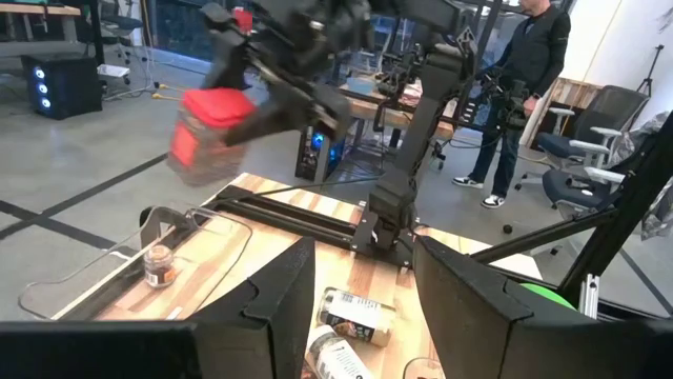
(1) Seen from the camera, in which direction would pushing the seasoning bottle located at (361, 319) sideways first bring it nearer to the spice bottle located at (160, 270): left or right?
Solution: Left.
(2) Suppose the image is cut in two down the middle and only the right piece is saved. Is the spice bottle located at (160, 270) in the saved piece?
Solution: No.
